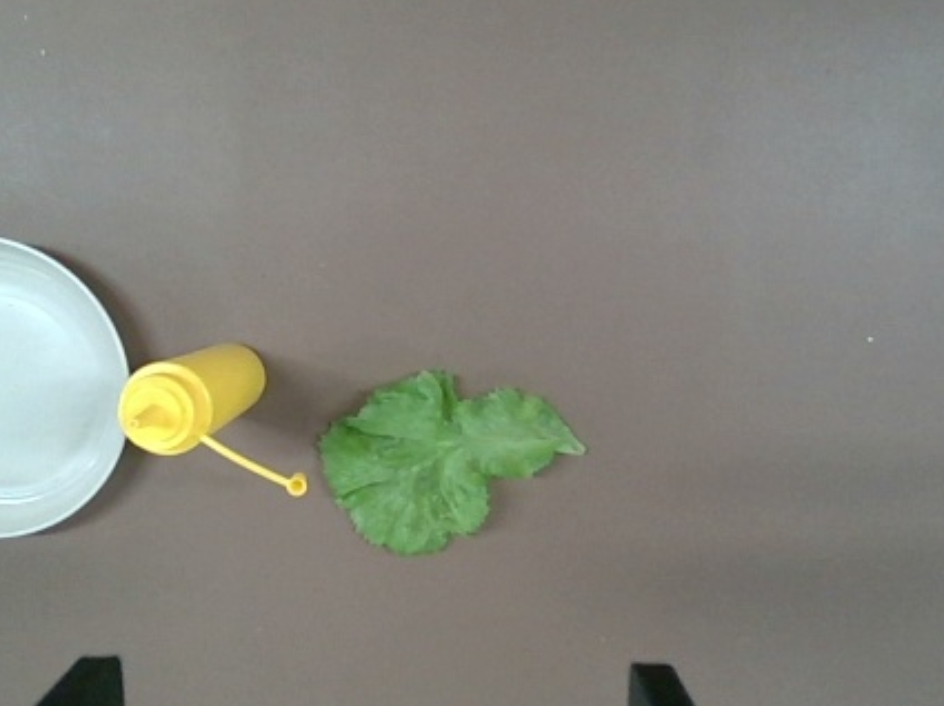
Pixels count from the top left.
Ignore everything else; how wide is the green lettuce leaf located at x=414, y=460? Answer: ~0.138 m
which of the green lettuce leaf located at x=414, y=460 and the yellow squeeze bottle located at x=176, y=400 does the camera see from farther away Answer: the green lettuce leaf
